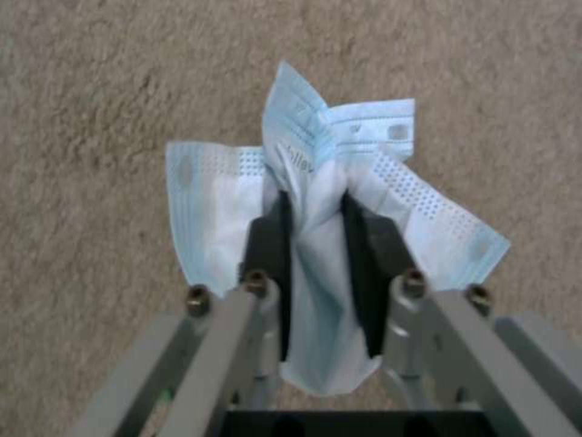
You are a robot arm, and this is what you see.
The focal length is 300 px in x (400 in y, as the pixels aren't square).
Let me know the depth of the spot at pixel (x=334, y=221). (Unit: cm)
12.3 cm

